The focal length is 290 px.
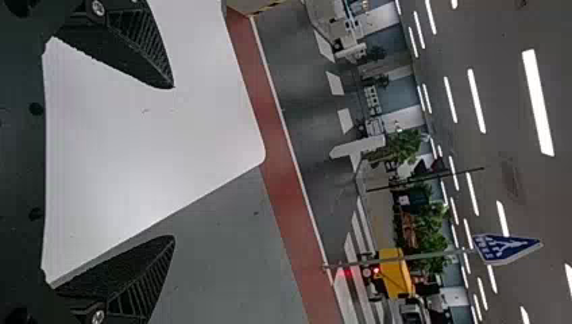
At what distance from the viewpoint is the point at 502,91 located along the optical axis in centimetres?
436.6

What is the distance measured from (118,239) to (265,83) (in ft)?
9.423

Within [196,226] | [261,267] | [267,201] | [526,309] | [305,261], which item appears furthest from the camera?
[526,309]

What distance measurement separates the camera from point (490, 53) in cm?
440.8

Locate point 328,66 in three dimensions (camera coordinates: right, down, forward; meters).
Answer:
(0.906, -2.230, 6.948)

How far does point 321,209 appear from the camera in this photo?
3.791m

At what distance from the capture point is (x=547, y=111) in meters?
3.244

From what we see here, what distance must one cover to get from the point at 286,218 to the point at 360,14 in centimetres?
977.9

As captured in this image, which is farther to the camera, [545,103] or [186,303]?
[545,103]

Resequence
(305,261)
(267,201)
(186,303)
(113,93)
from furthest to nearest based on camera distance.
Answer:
1. (305,261)
2. (267,201)
3. (186,303)
4. (113,93)

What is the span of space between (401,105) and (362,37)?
2.806m

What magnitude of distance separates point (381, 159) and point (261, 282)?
7472 mm

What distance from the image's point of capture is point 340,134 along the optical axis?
6.309 meters

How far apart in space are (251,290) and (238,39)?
212.4 cm

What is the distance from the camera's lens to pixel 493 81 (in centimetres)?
463.2

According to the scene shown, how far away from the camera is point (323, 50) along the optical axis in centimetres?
684.5

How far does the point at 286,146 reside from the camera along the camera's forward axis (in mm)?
3172

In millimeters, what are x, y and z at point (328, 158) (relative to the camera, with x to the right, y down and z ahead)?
(621, -35, 4776)

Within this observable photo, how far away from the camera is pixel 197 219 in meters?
1.620

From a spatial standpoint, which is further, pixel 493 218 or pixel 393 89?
pixel 393 89

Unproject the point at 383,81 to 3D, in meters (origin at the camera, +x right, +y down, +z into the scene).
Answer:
(3.308, -2.799, 10.341)

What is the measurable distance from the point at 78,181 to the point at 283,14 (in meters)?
4.700

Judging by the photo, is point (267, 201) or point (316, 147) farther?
point (316, 147)
